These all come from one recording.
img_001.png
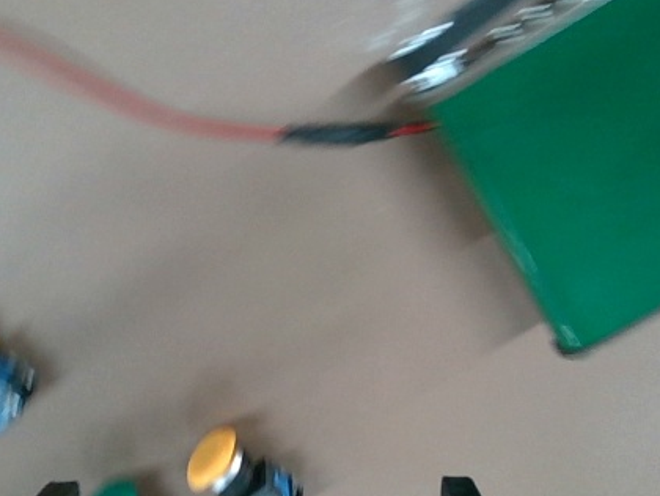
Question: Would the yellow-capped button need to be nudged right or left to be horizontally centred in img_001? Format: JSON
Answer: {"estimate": "right"}

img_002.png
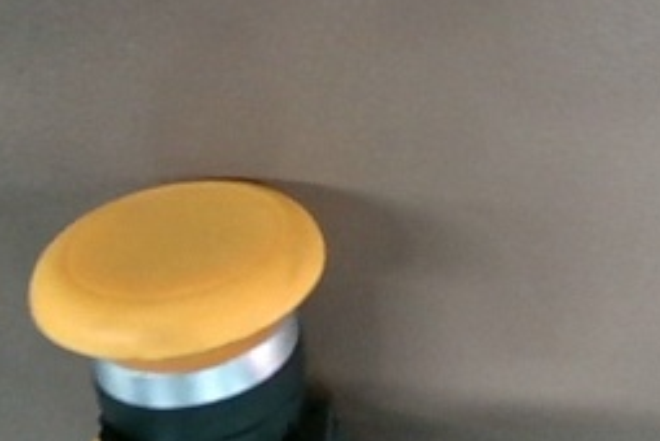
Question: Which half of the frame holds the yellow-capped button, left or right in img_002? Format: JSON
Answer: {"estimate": "left"}

